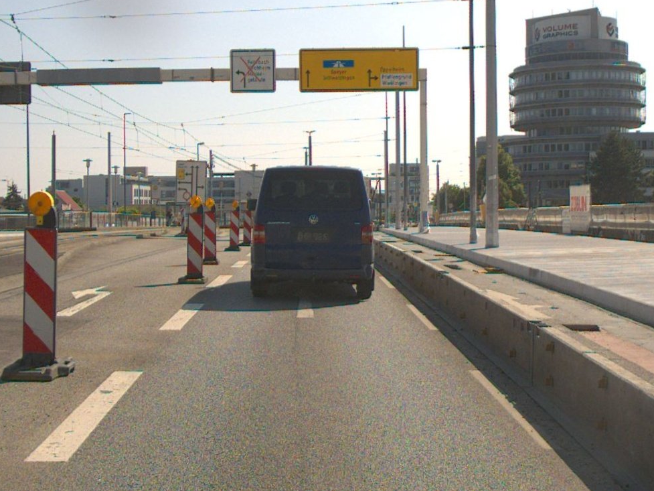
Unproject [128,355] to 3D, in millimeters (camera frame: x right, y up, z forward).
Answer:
(-1883, -994, 10330)

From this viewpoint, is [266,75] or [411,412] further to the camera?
[266,75]

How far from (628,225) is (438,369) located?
2860 centimetres

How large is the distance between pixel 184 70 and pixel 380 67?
9585 mm

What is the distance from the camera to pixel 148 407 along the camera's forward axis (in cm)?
783

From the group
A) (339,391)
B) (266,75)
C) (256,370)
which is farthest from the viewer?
(266,75)

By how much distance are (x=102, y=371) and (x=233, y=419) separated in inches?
89.1

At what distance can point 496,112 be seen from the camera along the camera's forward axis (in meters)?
31.6

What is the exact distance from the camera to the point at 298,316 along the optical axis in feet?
45.0

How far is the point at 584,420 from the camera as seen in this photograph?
724cm

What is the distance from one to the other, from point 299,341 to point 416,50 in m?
42.5

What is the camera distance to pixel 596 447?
21.9 feet

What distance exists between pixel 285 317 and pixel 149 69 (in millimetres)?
40727

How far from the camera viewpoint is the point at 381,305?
15.3 metres

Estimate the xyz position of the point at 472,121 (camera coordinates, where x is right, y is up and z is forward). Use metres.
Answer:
(4.80, 3.90, 35.64)

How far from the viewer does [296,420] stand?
757 cm

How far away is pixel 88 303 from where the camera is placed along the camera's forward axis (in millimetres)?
15321

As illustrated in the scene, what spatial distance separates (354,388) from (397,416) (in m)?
1.11

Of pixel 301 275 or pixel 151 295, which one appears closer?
pixel 301 275

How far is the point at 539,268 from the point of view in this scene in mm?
21240

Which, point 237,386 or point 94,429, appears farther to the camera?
point 237,386

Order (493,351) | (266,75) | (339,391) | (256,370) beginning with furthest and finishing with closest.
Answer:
(266,75)
(493,351)
(256,370)
(339,391)

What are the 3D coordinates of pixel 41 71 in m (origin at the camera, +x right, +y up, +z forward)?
(-14.00, 8.14, 52.64)
